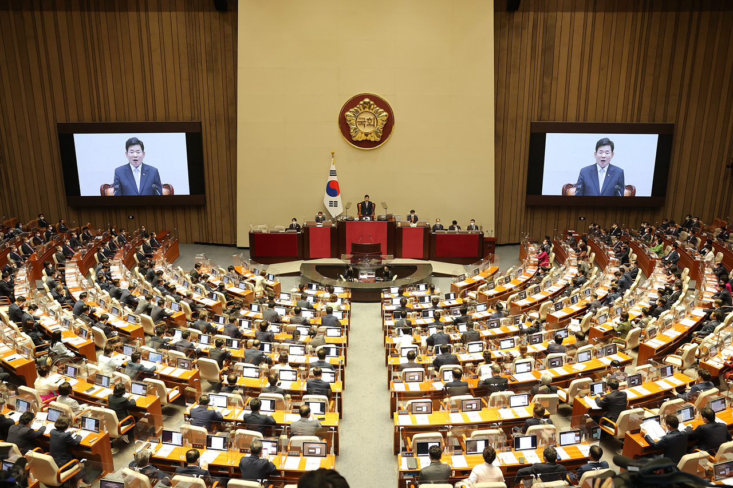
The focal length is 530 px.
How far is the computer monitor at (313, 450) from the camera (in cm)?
749.6
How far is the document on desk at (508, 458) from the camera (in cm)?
739.5
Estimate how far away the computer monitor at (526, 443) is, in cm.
762.1
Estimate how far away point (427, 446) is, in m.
7.50
